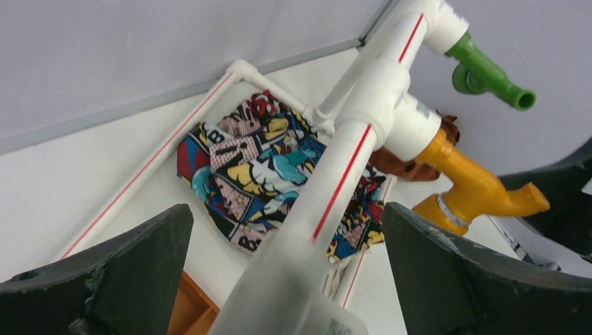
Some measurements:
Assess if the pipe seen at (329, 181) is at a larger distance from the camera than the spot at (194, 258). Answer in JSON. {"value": false}
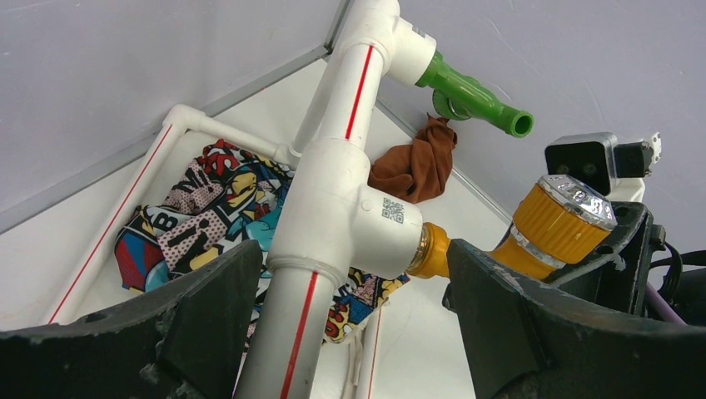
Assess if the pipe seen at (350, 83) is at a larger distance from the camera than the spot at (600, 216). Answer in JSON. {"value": true}
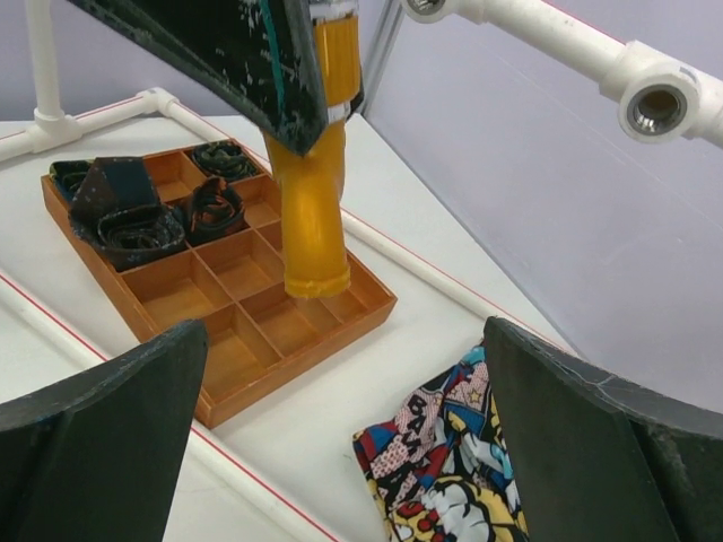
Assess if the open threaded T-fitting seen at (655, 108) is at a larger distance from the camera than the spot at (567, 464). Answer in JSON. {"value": true}
